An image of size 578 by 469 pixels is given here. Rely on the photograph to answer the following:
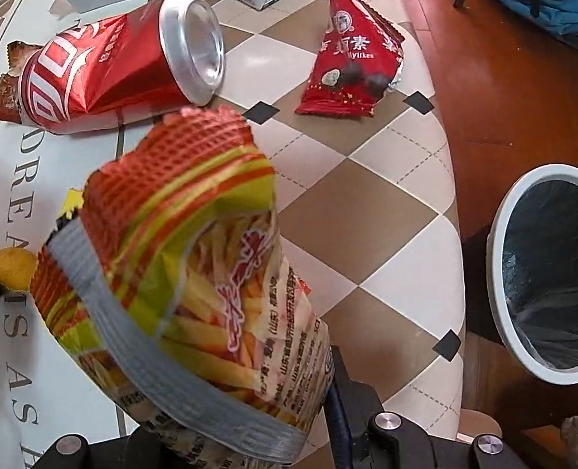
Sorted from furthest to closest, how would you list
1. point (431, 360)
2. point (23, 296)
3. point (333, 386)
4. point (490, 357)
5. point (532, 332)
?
point (490, 357) → point (532, 332) → point (23, 296) → point (431, 360) → point (333, 386)

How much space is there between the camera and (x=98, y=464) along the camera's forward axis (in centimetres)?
5.7

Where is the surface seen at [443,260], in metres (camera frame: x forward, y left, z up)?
(0.146, -0.070, -0.011)

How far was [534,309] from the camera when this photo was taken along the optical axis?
468 millimetres

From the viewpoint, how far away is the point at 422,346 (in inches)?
5.45

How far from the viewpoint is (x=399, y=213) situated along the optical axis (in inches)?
5.95

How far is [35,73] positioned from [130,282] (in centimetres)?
16.8

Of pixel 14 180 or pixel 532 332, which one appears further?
pixel 532 332

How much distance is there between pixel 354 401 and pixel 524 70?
89.0 cm

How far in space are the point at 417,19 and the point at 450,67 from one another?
0.159m

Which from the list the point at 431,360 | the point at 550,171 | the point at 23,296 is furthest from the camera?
the point at 550,171

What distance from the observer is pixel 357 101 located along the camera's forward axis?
6.22 inches

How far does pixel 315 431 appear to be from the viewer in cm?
13.6

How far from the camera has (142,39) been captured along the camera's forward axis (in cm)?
12.5

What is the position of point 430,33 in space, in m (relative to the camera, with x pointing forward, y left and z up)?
(0.662, -0.330, 0.479)

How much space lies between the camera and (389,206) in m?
0.152

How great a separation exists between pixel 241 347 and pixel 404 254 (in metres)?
0.110

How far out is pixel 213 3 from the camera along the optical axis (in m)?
0.193

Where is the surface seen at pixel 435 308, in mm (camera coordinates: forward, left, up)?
(142, -65, -32)

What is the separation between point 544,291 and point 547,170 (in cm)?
26.4

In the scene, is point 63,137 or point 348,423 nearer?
point 348,423

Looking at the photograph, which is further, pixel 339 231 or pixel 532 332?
pixel 532 332

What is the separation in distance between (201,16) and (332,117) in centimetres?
8.2
